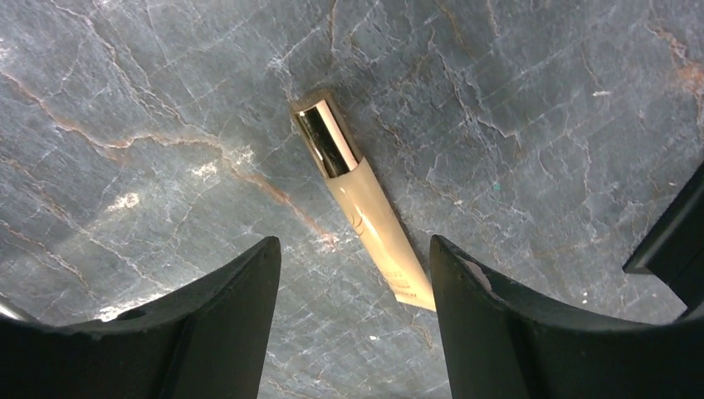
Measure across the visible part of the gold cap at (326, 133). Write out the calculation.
Physical size ~ 1.6 cm
Edge pixels: (306, 143), (345, 124)
Size in the image = sqrt((345 - 306)**2 + (143 - 124)**2) = 43 px
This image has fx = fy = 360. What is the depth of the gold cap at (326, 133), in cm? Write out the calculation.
Distance from the camera = focal length * physical size / size in the image = 360 * 1.6 / 43 = 13.4 cm
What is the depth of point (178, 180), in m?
0.152
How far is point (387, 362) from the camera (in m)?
0.239
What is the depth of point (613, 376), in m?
0.047
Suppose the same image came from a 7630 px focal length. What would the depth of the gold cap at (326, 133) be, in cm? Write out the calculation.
Distance from the camera = focal length * physical size / size in the image = 7630 * 1.6 / 43 = 283.9 cm
